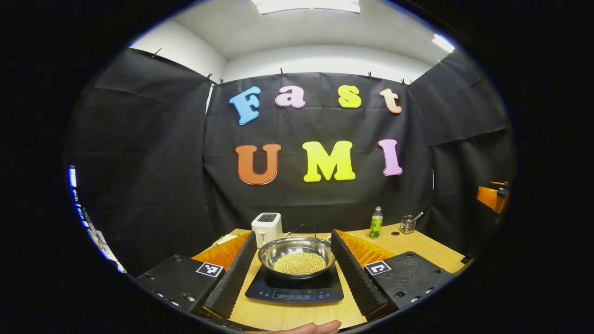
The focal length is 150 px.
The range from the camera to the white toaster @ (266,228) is 62cm.
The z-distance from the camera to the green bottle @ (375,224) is 61cm.
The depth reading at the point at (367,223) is 89cm.
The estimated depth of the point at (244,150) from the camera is 97cm.
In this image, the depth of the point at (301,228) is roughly 92cm.
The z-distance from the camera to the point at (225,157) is 97cm.
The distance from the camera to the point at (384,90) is 91cm.
